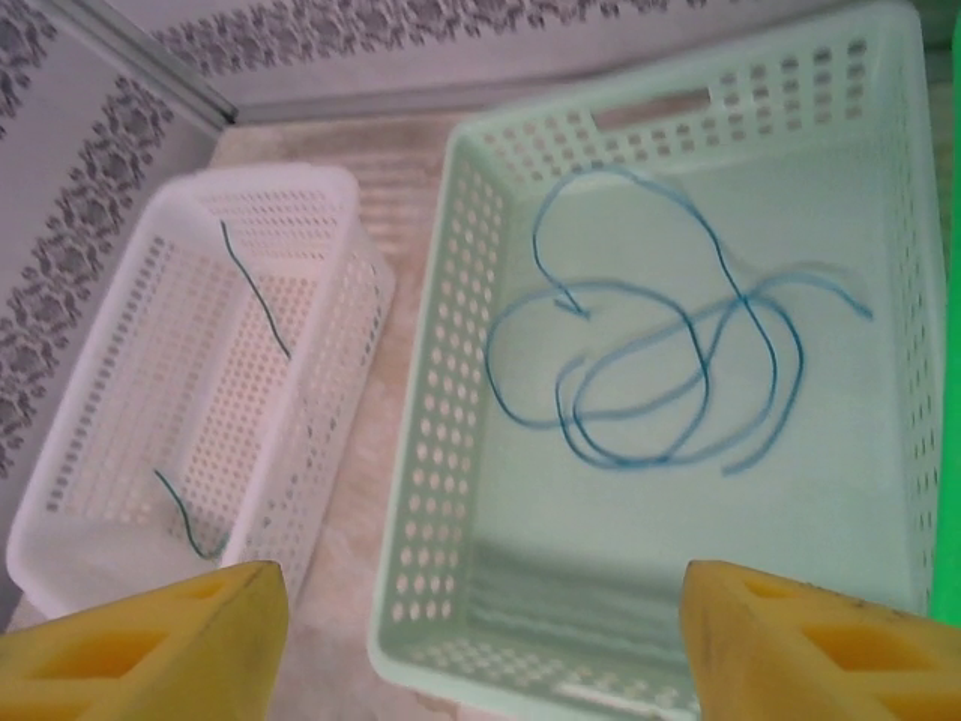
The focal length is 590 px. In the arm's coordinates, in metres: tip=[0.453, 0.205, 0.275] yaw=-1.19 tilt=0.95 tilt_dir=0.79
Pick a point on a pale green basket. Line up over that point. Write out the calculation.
Pale green basket: at (532, 564)
Going straight down, the gripper lands at: (728, 601)
Error right in the image ≈ -0.109 m
Error up in the image ≈ 0.023 m
Image right, in the arm's axes = (cos(yaw), sin(yaw)) = (cos(-1.19), sin(-1.19)) = (0.372, -0.928)
Image up, in the arm's axes = (-sin(yaw), cos(yaw)) = (0.928, 0.372)
Move = error right * image right + error up * image up = -0.109 * (0.372, -0.928) + 0.023 * (0.928, 0.372) = (-0.019, 0.110) m
Goal = tip + move = (0.453, 0.205) + (-0.019, 0.110) = (0.434, 0.315) m
Length of the move = sqrt((-0.019)^2 + 0.110^2) = 0.112 m
Already lined up (within 0.02 m)? 0.112 >= 0.02, so no
